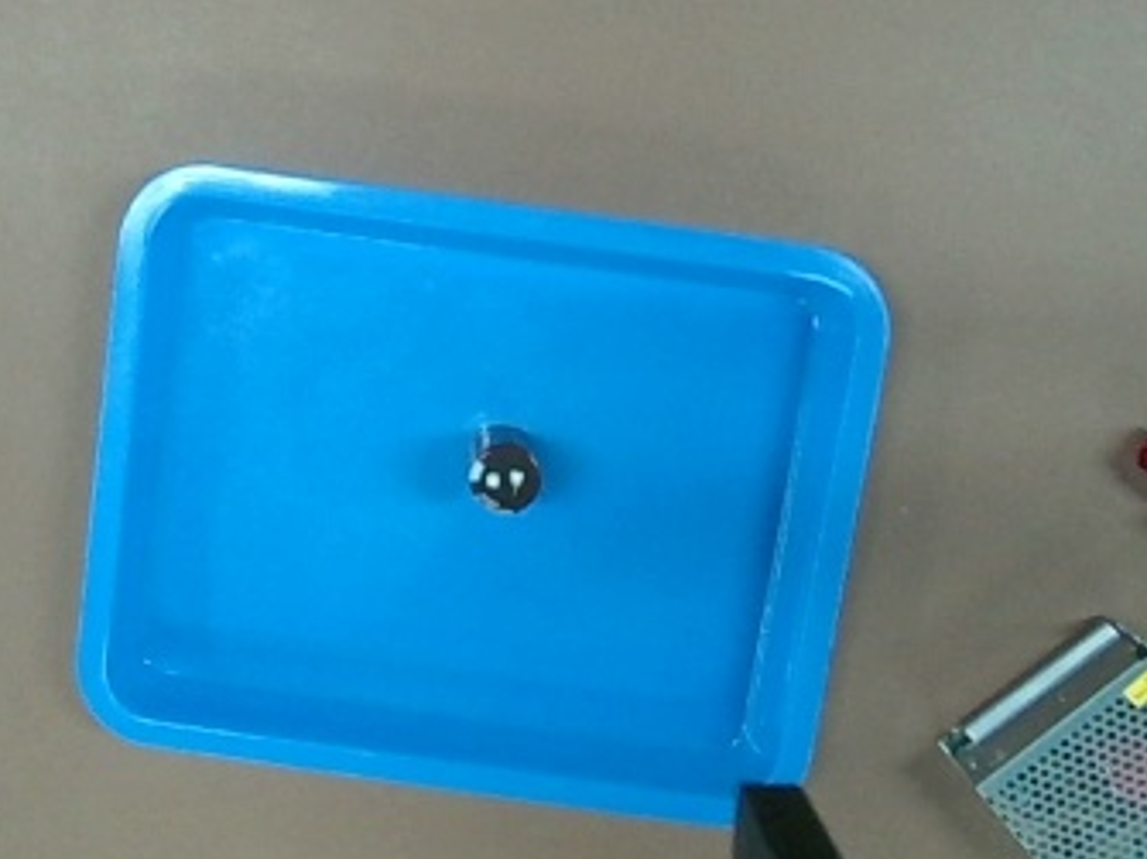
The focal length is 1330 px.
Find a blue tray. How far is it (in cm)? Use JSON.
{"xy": [306, 600], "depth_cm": 62.2}
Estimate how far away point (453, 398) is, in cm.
60.8
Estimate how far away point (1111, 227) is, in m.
0.595
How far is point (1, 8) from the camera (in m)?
0.593
